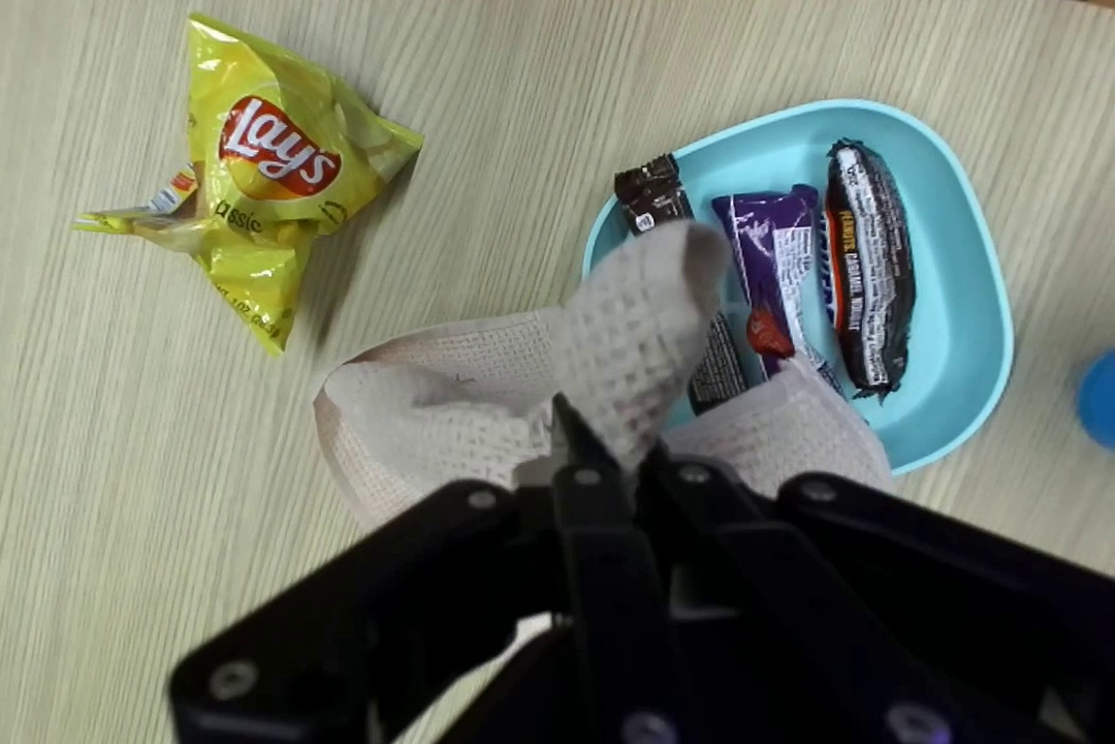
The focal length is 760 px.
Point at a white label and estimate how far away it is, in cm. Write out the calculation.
Position in the image: (873, 279)
Opposite edges: (856, 153), (886, 381)
Span in pixels = sqrt((886 - 856)^2 + (381 - 153)^2) = 230 px
Real span ≈ 11.1 cm
Distance from the camera = focal length * real span / span in pixels = 760 * 11.1 / 230 = 36.7 cm
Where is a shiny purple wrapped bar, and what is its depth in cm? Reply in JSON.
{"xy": [749, 233], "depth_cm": 37.4}
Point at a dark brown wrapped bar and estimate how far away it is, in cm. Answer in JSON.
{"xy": [657, 191], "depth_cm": 37.0}
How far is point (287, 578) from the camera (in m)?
0.47
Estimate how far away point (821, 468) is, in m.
0.18
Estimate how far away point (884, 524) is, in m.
0.11
